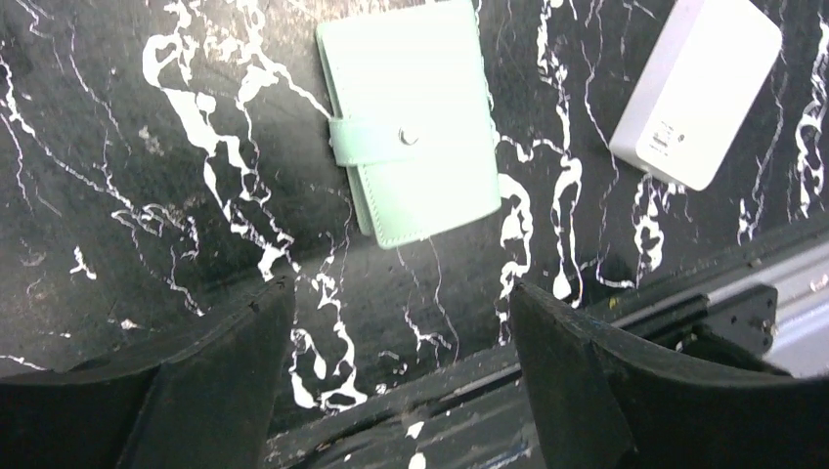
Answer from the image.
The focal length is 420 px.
How far forward must the end effector still travel before its fingertips draw level with the green card holder at column 411, row 128 in meters? Answer: around 0.082 m
Lateral offset, tool tip to the green card holder at column 411, row 128 in meters? Answer: 0.004 m right
